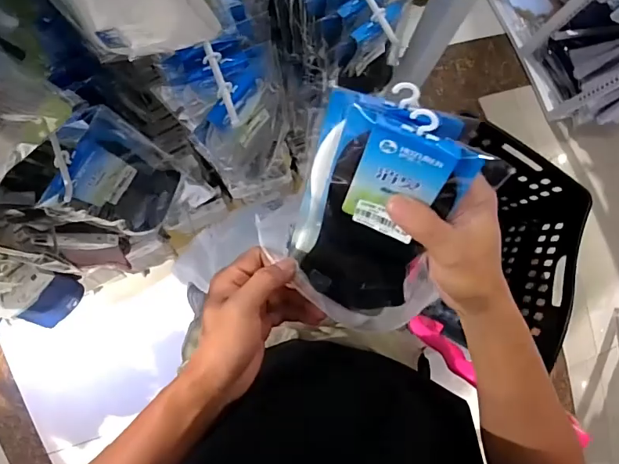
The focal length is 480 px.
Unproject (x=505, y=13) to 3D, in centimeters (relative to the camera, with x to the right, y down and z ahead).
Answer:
(75.8, -88.2, 161.5)

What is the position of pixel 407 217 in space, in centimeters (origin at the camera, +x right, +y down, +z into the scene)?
(6.4, -1.1, 31.4)

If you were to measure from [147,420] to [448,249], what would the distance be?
26.1 cm

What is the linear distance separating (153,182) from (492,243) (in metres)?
0.395

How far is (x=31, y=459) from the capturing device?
5.143 ft

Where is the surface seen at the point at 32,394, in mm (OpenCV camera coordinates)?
(-1091, 596, 1575)

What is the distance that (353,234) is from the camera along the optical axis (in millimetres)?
369

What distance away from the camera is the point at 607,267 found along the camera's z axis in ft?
5.252

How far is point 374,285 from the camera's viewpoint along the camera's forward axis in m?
0.414

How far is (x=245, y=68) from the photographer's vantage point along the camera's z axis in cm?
39.5

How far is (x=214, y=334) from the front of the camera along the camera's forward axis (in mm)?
349

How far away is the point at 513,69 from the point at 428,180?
1.674m

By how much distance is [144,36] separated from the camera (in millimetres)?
325

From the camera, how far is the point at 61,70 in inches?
15.04

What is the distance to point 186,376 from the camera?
349mm
